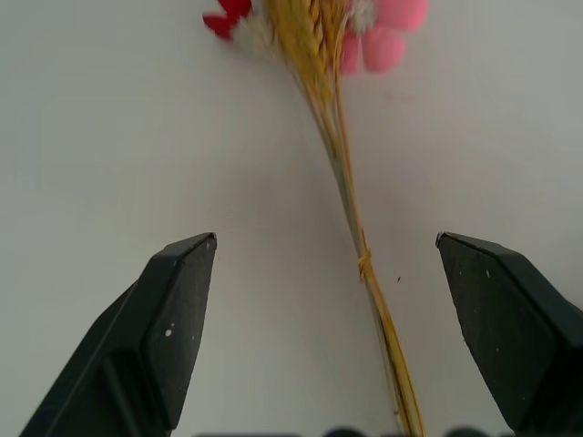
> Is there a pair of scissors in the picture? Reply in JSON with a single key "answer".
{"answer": "no"}
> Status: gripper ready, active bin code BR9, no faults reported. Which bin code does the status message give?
BR9
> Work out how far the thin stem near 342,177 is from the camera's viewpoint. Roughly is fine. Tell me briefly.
About 0.16 metres from the camera.
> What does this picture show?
A tied bunch of dried golden stalks with pink and red decorations lies on a pale surface between two black gripper fingers.
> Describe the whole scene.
A small bunch of dried stalks lies on a plain pale surface, tied together partway along. At the top are golden ears that look like wheat, with some pink and red pieces and pale fluffy bits beside them. Two black gripper fingers reach in from the lower left and lower right, on either side of the stalks.
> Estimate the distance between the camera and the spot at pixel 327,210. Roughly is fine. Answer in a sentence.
I'd say 0.16 metres.
